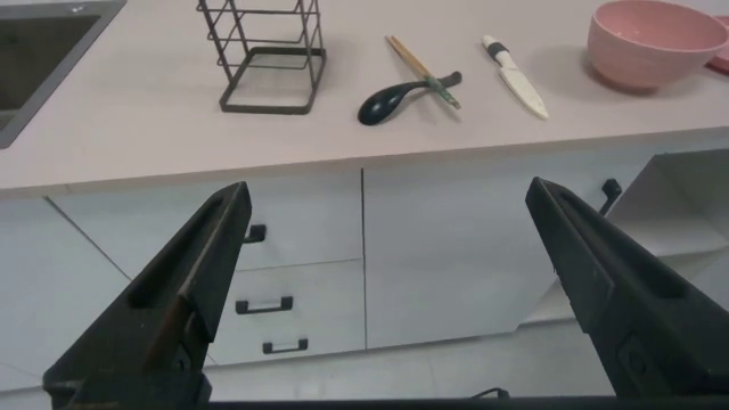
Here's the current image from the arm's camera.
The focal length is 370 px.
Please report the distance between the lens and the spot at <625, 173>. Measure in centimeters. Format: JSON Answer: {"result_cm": 53.4}
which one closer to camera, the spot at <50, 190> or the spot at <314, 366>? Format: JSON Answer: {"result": "spot at <50, 190>"}
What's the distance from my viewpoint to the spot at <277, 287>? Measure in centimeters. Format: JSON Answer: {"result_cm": 67.1}
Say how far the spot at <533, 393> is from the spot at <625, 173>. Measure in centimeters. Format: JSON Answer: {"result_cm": 73.5}
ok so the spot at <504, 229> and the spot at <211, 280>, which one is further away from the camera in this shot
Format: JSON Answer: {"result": "spot at <504, 229>"}
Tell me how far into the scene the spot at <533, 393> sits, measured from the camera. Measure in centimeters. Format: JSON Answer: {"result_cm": 101.6}
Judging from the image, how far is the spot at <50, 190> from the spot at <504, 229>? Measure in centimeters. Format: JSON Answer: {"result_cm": 60.9}
